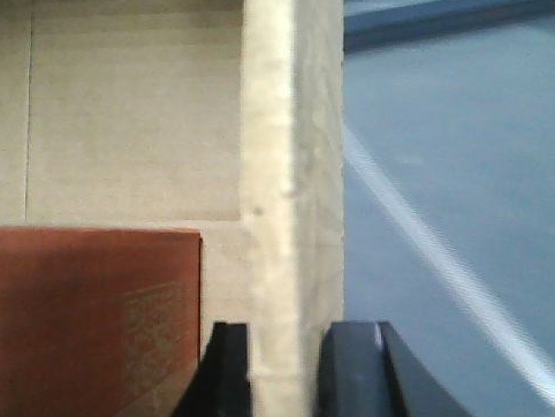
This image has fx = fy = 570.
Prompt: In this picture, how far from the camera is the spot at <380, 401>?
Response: I'd say 8.4 cm.

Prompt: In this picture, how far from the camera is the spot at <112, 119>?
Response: I'd say 30.1 cm.

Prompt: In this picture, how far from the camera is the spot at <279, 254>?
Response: I'd say 7.8 cm.

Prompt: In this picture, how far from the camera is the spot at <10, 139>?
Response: I'd say 30.9 cm.

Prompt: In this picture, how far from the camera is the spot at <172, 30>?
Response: I'd say 29.3 cm.

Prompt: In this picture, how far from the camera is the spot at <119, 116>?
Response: I'd say 30.0 cm.

